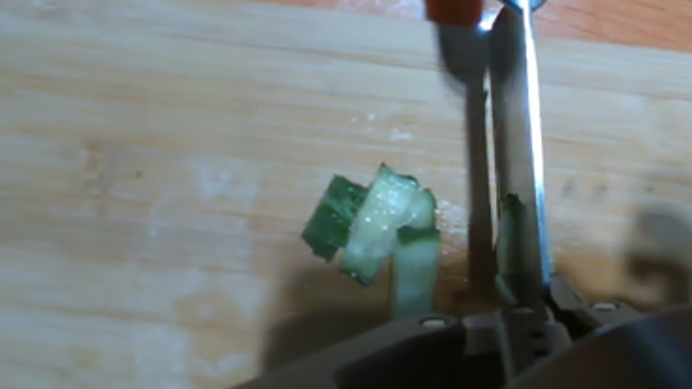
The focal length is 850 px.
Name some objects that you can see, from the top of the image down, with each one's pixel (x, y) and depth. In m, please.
1. cucumber piece: [422, 209]; 0.283 m
2. cucumber piece: [384, 211]; 0.284 m
3. cucumber piece: [328, 230]; 0.285 m
4. cucumber piece: [416, 256]; 0.277 m

